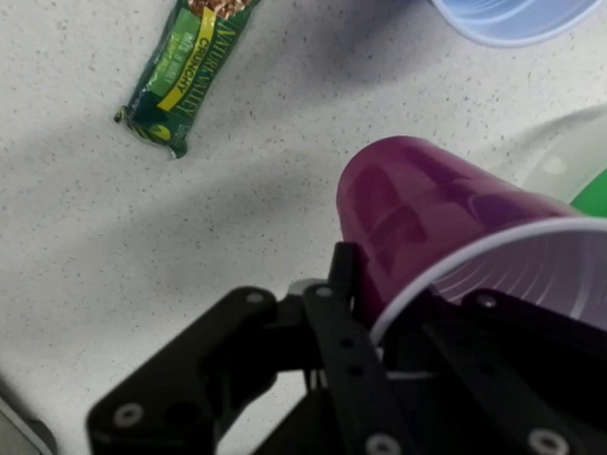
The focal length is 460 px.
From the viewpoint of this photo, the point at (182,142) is 30.2 centimetres away.
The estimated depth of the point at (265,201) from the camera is 35.1 centimetres.
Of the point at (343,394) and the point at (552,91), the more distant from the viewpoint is the point at (552,91).
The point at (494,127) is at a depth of 34.7 centimetres.
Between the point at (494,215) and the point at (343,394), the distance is 6.3 centimetres.
